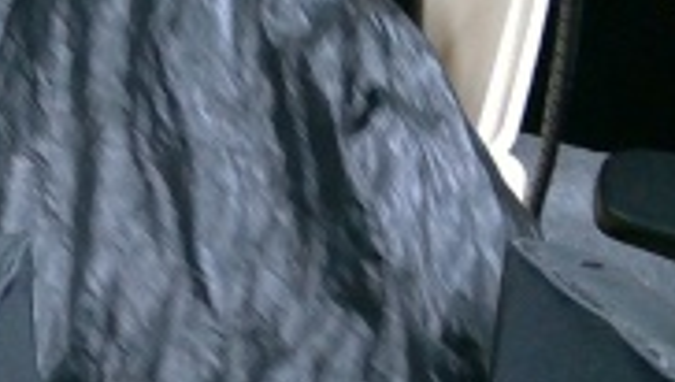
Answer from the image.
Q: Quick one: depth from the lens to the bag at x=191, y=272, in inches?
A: Close to 5.7 inches.
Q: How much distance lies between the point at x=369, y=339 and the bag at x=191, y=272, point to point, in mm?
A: It comes to 35 millimeters.
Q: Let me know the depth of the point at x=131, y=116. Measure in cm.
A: 15.8 centimeters or so.
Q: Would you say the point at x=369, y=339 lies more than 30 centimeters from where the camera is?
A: No
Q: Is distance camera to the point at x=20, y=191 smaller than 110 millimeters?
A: No
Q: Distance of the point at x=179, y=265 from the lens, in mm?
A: About 145 millimeters.
